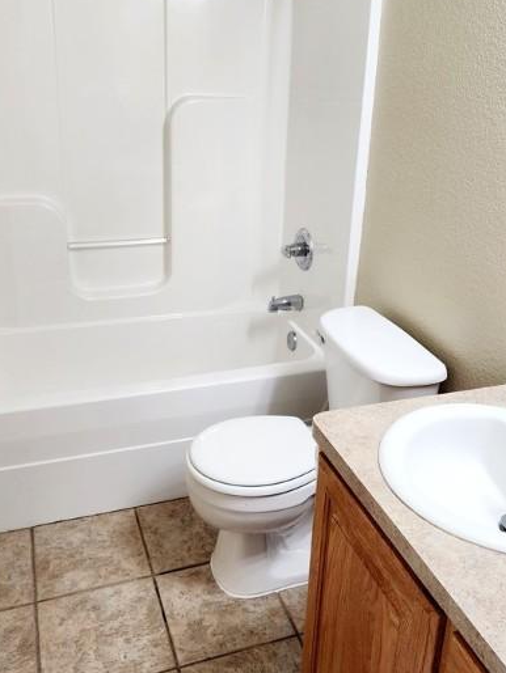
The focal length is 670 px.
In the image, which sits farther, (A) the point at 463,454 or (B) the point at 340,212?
(B) the point at 340,212

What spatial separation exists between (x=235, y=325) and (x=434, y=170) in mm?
1424

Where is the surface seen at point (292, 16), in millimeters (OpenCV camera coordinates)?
(162, -1298, 2589)

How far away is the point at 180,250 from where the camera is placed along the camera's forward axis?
9.48ft

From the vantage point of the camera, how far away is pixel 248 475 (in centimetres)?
184

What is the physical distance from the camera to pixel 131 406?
223 centimetres

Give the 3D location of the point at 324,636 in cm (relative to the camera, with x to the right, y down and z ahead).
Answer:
(15, 62, 144)

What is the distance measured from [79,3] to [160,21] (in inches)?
12.3

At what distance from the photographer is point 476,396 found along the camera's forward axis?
144 cm

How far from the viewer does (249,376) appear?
235 centimetres

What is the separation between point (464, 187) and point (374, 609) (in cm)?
102

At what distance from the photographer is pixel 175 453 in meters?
2.37

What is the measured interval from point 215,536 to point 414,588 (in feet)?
4.24

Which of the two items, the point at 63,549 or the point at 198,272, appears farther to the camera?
the point at 198,272

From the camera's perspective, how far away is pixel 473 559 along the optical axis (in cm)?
101

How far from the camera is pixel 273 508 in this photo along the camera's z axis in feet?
6.05

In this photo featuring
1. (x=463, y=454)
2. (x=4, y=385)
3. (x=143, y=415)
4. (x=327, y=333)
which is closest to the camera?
(x=463, y=454)

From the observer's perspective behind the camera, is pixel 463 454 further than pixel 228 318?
No

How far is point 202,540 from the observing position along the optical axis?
2253mm

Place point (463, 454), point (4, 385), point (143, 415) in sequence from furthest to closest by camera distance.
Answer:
1. point (4, 385)
2. point (143, 415)
3. point (463, 454)

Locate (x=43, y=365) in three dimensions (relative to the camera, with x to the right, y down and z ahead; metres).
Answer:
(-0.87, 0.12, 2.82)

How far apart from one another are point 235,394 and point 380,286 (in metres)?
0.63

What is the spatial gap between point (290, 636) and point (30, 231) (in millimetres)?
1749
